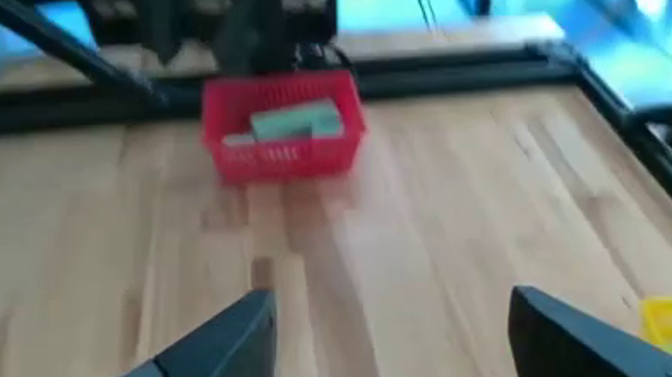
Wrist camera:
Would the gripper have to move left or right to meet the red bin seen at (283, 161)?
=> Left
What's the depth of the red bin seen at (283, 161) in this frame? Give it in metres.
=> 0.537 m
